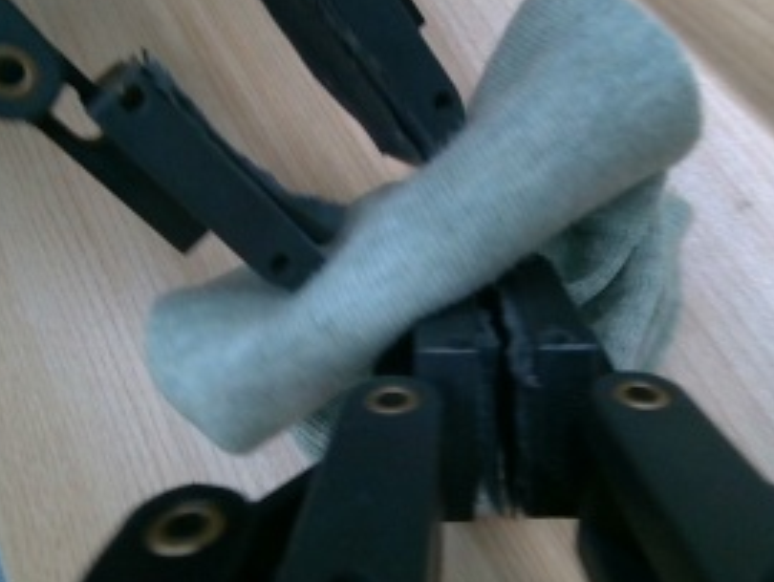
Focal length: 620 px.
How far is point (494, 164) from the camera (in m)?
0.071
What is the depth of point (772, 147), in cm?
12.2
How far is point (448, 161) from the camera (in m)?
0.070
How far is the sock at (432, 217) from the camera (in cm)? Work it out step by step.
Physical span ≈ 7.2 cm
Edge pixels: (191, 419), (660, 28)
Span in the image = √((660 - 191)² + (419 - 28)²) = 611 px
Depth = focal length × physical span / span in the image = 620 × 7.2 / 611 = 7.3 cm
